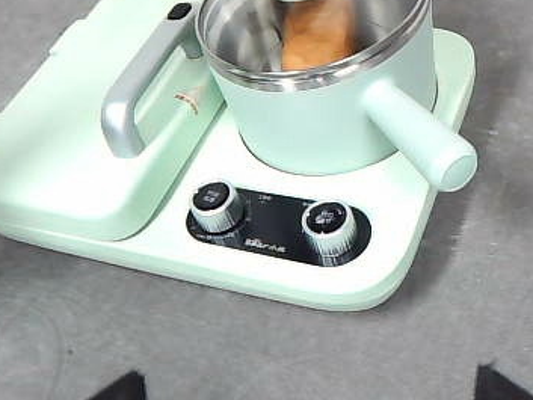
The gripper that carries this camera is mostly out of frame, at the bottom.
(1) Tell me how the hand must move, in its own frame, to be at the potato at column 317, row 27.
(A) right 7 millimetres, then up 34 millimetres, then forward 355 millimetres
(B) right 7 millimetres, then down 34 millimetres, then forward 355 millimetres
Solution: A
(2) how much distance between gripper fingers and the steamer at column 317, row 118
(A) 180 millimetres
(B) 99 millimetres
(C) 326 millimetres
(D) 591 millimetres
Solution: C
